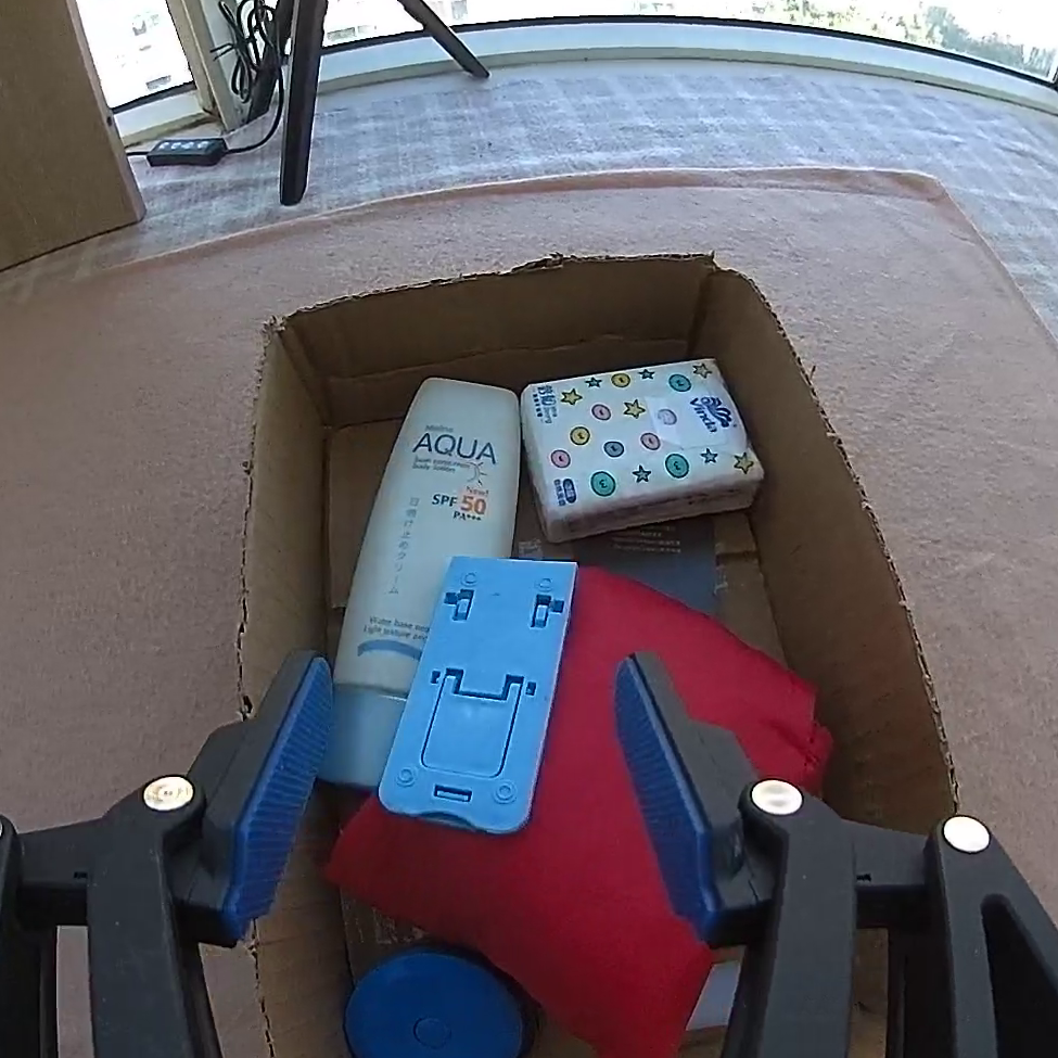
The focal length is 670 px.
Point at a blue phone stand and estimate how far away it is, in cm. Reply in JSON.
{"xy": [481, 697], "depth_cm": 16.1}
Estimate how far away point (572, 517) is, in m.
0.21
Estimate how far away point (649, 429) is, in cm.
21.3
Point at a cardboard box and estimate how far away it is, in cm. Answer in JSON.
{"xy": [846, 502], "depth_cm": 17.0}
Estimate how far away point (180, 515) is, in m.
0.26
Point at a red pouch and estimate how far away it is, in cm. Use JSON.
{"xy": [577, 879], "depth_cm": 13.0}
